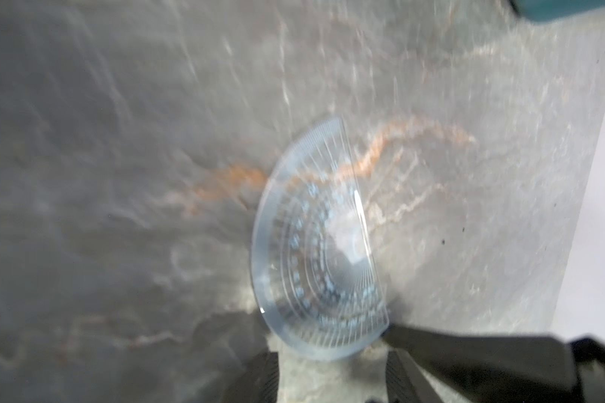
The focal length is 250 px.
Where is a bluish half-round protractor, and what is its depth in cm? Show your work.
Location: (318, 293)
Edge pixels: (288, 148), (332, 359)
Apparent size = √((332 − 288)² + (359 − 148)²) = 216 px
True size ≈ 9.1 cm
Distance = focal length × true size ÷ apparent size = 250 × 9.1 ÷ 216 = 10.5 cm
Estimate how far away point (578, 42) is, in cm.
28.3
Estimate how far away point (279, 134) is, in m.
0.085
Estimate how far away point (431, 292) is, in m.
0.168
